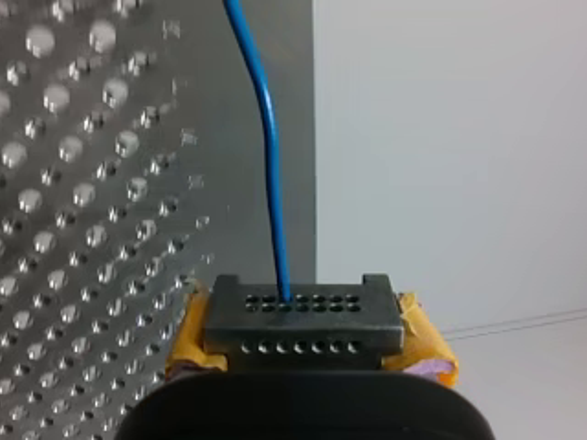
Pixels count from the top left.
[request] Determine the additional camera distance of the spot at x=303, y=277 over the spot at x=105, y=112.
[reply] The spot at x=303, y=277 sits 60 millimeters further back.
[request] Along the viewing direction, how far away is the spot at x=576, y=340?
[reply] About 1251 millimeters.
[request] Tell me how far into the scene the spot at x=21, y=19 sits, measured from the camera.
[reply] That's 179 millimeters.
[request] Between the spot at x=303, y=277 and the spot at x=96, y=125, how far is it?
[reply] The distance is about 114 millimeters.
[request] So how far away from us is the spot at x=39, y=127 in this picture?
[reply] The spot at x=39, y=127 sits about 198 millimeters away.
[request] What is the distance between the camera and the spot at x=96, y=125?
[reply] I'd estimate 202 millimeters.
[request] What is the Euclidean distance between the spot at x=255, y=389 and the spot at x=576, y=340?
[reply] About 1362 millimeters.
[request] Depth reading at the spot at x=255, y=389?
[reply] It's roughly 78 millimeters from the lens.
